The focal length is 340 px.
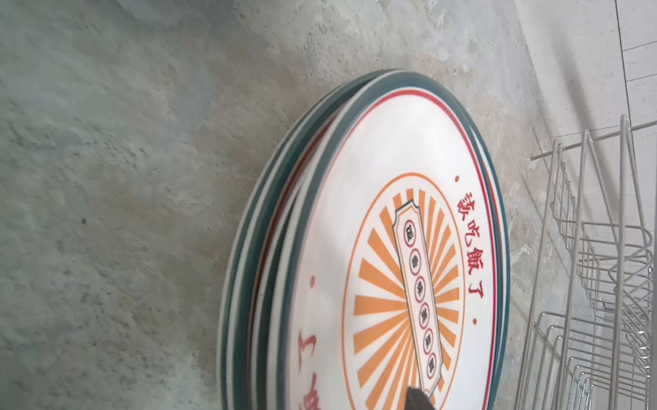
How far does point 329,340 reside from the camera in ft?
0.369

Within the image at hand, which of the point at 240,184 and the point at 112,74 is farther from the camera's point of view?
the point at 240,184

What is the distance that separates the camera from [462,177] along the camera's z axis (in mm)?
186

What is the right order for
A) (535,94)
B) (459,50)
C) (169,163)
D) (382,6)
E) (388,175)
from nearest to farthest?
(169,163) → (388,175) → (382,6) → (459,50) → (535,94)

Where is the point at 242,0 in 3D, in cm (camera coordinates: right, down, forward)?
(-3.1, -7.1, 12.9)

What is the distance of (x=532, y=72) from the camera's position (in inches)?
14.06

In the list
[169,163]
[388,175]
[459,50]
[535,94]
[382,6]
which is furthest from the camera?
[535,94]

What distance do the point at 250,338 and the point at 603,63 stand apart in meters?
0.465

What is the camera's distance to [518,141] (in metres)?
0.324

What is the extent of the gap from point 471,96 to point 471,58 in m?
0.027

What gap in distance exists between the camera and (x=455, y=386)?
0.184m

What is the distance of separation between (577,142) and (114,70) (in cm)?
53.4

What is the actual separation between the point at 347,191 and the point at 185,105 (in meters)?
0.060

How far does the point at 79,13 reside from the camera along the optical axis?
0.317ft

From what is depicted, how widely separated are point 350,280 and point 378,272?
0.020m

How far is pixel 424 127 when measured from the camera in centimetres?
15.8

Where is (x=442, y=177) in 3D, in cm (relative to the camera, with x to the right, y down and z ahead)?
(6.0, -1.3, 17.4)

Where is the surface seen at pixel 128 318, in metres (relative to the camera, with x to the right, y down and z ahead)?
(-0.058, 0.031, 0.102)

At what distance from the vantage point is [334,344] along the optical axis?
114 millimetres

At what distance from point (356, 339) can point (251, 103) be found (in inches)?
3.62

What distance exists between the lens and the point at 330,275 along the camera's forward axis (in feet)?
0.373

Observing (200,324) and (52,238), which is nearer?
(52,238)
